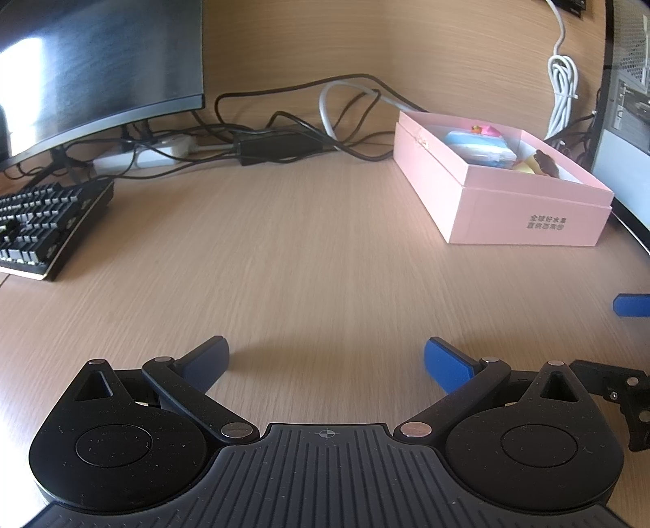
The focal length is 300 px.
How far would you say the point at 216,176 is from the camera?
12.73 inches

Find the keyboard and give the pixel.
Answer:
(44, 219)

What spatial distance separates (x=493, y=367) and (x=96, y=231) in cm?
33.5

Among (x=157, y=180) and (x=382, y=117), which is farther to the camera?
(x=382, y=117)

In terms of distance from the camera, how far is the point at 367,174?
320mm

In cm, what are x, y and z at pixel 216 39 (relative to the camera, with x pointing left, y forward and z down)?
(15.4, 31.6, -32.2)

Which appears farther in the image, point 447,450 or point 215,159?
point 215,159

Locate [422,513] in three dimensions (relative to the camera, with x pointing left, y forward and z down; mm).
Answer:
(-16, 37, 42)

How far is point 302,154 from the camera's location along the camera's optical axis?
1.172 feet

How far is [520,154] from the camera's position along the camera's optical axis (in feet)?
1.072

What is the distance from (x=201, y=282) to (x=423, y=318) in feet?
0.465

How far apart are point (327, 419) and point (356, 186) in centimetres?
23.1

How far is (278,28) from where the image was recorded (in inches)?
12.16

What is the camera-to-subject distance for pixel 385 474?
0.048 metres

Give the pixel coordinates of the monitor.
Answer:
(93, 61)

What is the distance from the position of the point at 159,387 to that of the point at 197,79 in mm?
291

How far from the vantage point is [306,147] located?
352 mm

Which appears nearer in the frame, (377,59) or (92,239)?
(92,239)

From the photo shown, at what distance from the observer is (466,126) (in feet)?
1.037
